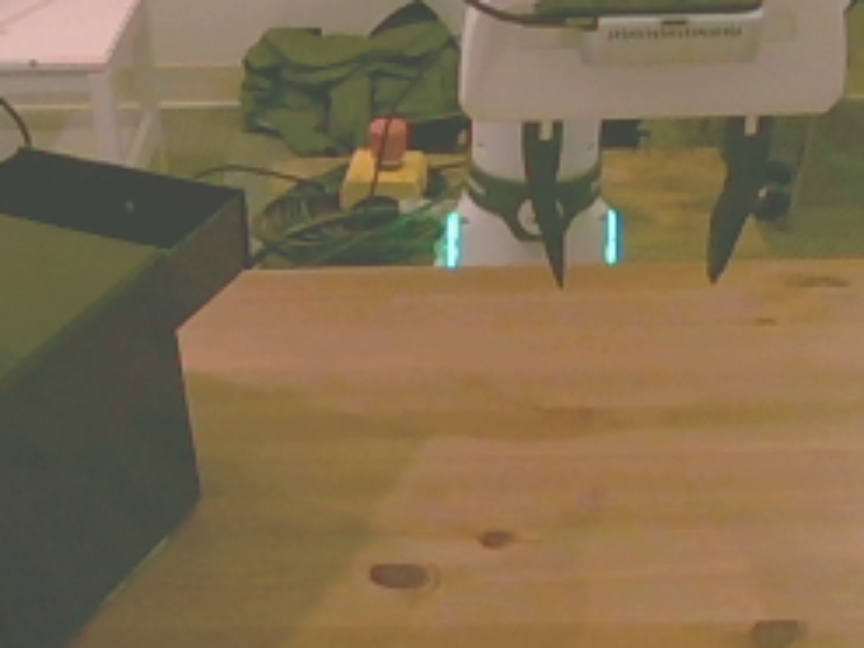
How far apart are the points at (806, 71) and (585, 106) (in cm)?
11.1
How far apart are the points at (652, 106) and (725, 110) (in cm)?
3.8
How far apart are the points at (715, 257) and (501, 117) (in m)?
0.147
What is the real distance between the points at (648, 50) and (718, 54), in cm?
3.5
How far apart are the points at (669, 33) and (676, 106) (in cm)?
3.8
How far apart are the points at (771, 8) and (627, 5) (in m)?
0.073
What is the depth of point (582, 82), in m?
0.704
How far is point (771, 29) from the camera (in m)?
0.688
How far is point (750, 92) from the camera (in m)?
0.700
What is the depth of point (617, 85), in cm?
70.4
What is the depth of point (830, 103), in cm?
70.0
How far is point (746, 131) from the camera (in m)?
0.717
